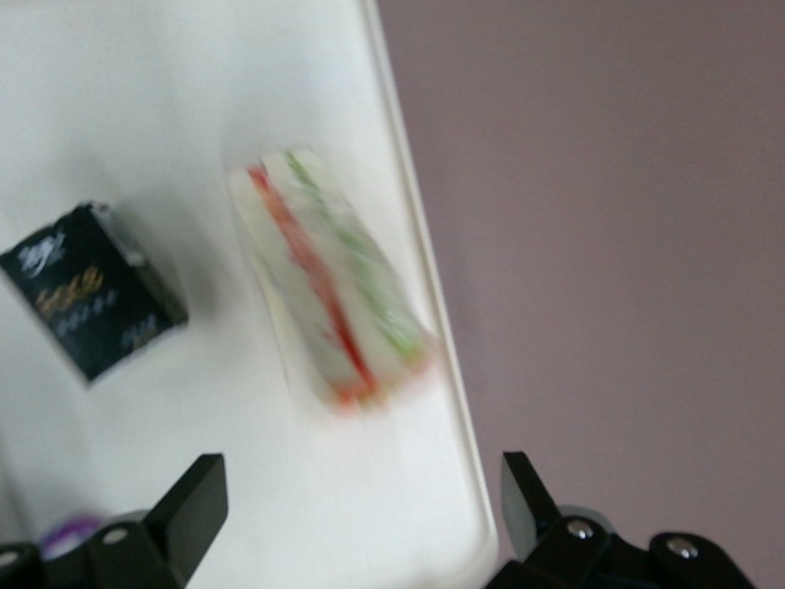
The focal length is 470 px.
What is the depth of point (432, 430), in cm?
28.2
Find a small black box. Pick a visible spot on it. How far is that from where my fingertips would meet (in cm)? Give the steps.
Where the fingertips would meet: at (368, 457), depth ≈ 15.5 cm
Small black box: at (92, 290), depth ≈ 22.3 cm
Ahead = object depth - fingertip depth = 22.3 - 15.5 = 6.8 cm
Right of the fingertips ≈ -13.6 cm
Down from the fingertips ≈ -5.6 cm
Distance = √(ahead² + right² + down²) = √(6.8² + (-13.6)² + (-5.6)²) = 16.2 cm
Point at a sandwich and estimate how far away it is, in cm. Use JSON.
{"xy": [331, 287], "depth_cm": 21.8}
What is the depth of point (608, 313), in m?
0.290
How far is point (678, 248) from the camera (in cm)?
29.2
